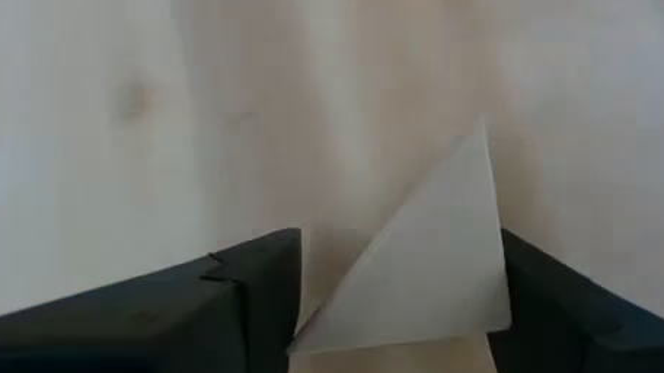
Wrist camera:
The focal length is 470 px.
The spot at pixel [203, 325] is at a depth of 0.055 metres.
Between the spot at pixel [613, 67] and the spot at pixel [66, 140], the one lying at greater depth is the spot at pixel [66, 140].
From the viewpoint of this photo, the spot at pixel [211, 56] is 0.133 metres away.
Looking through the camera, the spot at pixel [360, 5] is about 0.127 metres away.
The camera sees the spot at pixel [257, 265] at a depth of 0.083 metres.
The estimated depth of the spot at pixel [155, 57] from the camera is 0.136 metres.
